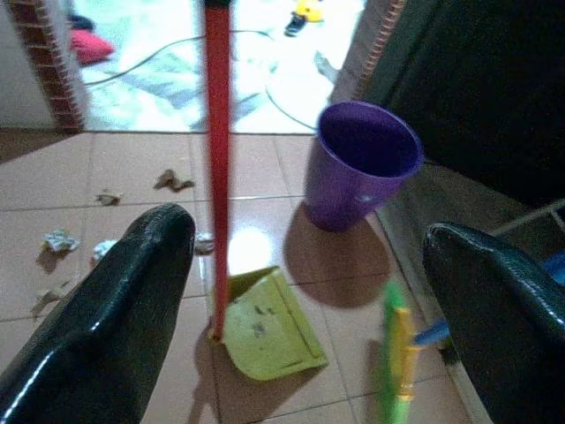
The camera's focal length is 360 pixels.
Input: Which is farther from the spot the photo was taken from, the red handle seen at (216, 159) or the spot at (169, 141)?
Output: spot at (169, 141)
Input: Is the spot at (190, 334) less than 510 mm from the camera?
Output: No.
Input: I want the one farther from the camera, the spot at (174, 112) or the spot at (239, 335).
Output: spot at (174, 112)
